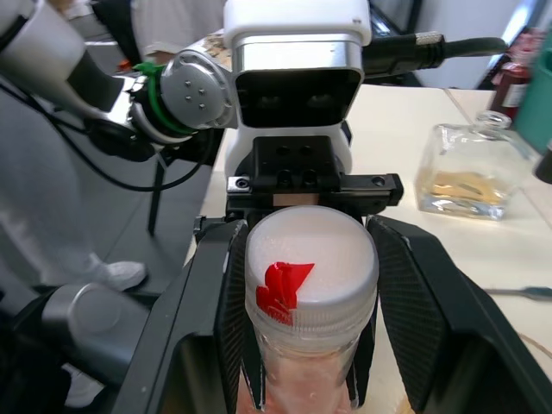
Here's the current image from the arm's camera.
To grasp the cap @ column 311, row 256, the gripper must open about 3.4 cm.
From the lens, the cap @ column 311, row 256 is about 8.9 cm away.
